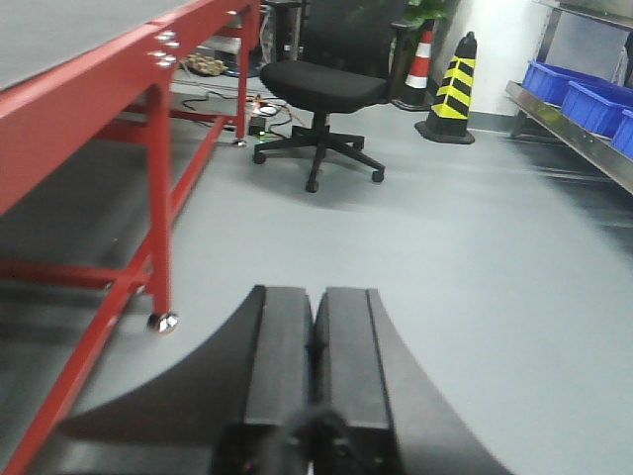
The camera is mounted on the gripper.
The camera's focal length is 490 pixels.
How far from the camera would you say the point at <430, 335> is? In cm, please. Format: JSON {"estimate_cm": 145.7}
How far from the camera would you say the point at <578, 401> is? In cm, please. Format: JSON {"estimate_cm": 129.3}
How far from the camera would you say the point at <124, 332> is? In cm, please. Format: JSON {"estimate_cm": 131.8}
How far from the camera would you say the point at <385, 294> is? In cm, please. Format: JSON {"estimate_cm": 162.5}
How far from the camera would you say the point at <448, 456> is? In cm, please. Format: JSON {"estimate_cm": 6.8}
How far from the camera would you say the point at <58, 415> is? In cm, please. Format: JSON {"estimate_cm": 100.2}
